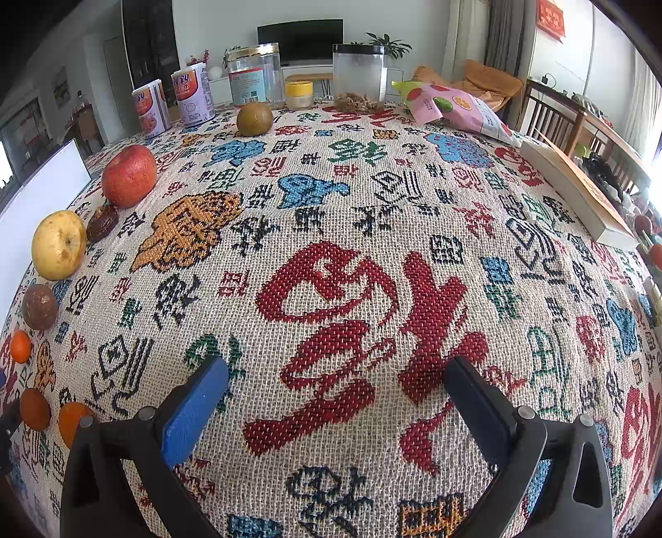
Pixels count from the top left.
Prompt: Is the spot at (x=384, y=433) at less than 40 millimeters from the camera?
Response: no

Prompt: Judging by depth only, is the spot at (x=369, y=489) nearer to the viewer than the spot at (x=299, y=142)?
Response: yes

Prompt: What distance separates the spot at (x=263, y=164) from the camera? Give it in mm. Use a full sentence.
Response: Seen from the camera, the spot at (x=263, y=164) lies at a depth of 220 millimeters.

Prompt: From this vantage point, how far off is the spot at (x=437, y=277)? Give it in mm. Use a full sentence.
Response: Looking through the camera, the spot at (x=437, y=277) is about 139 millimeters away.

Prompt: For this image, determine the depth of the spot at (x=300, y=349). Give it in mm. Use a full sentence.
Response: The spot at (x=300, y=349) appears at a camera distance of 115 millimeters.

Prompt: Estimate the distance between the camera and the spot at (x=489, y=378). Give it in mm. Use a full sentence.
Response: In this image, the depth of the spot at (x=489, y=378) is roughly 103 millimeters.

